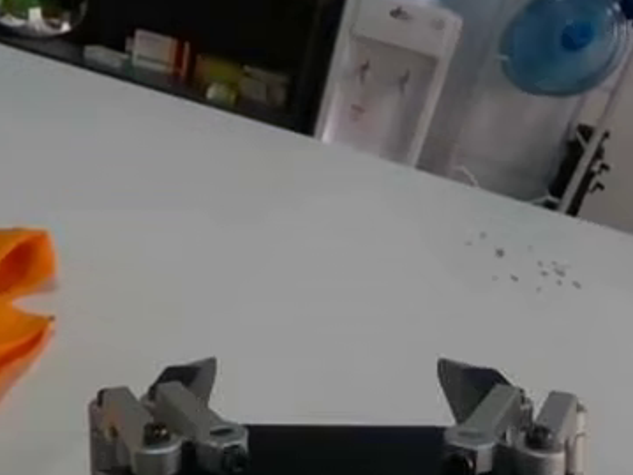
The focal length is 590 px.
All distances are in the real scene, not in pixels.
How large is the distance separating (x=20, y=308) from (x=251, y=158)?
30.4cm

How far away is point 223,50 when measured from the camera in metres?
1.908

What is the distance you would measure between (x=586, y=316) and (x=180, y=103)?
0.481m

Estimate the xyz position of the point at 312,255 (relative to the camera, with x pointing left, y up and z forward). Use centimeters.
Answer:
(0.3, -1.4, 46.2)

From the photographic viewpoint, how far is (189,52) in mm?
1881

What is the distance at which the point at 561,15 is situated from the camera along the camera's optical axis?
1.396m

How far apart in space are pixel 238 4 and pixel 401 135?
69.6 cm

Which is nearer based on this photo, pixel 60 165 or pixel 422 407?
pixel 422 407

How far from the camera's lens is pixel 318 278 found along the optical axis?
0.437 metres

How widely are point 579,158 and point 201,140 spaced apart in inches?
56.89

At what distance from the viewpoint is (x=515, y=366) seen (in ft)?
1.323

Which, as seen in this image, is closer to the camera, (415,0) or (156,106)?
(156,106)

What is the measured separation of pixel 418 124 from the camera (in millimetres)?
1569

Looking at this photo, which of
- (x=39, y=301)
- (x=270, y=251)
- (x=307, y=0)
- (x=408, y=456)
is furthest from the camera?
(x=307, y=0)

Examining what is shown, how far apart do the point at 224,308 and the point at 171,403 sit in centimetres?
21.6

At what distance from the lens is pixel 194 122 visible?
0.640m

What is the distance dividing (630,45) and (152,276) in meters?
1.449

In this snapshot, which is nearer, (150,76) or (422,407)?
(422,407)

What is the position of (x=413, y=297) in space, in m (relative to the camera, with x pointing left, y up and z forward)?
(-0.073, -0.046, 0.447)

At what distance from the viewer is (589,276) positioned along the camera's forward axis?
21.66 inches

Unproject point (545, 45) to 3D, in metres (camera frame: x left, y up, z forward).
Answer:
(-0.546, 0.458, 1.403)

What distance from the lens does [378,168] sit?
2.123 ft

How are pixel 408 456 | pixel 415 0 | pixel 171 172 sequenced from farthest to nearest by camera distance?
1. pixel 415 0
2. pixel 171 172
3. pixel 408 456
